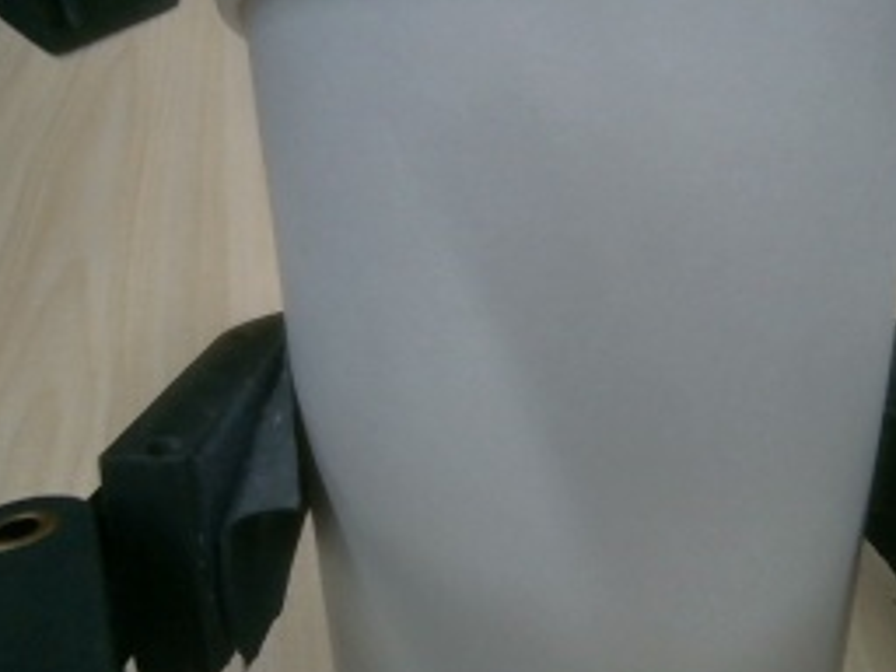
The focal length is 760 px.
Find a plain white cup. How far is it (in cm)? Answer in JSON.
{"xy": [593, 75], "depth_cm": 4.3}
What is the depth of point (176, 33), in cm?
33.6
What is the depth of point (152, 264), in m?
0.228
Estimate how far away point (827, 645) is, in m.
0.064
